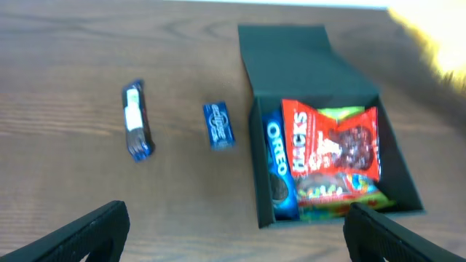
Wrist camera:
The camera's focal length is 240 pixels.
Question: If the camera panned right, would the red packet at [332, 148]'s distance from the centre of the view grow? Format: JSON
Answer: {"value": "no"}

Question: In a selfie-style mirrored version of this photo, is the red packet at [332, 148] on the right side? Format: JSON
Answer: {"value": "no"}

